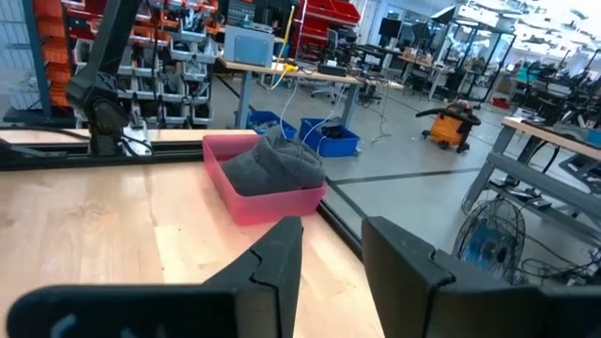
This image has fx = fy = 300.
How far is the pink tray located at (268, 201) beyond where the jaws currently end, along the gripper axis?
Roughly 15 in ahead of the tips.
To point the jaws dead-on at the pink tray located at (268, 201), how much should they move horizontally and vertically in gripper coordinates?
Shift 3 in to the left and 7 in down.
